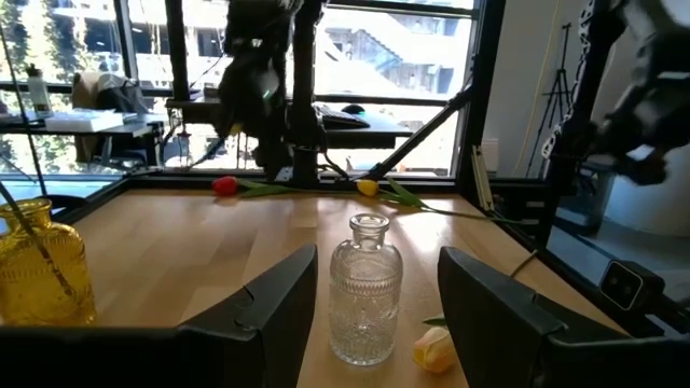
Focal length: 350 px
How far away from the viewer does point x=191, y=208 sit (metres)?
0.667 metres
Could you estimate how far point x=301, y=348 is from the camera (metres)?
0.083 metres
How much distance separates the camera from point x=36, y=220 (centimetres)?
29.7 centimetres
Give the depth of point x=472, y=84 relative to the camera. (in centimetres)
77.0 centimetres
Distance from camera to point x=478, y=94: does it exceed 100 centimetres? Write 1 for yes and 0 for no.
0
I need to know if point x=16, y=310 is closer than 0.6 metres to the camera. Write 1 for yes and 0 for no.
1
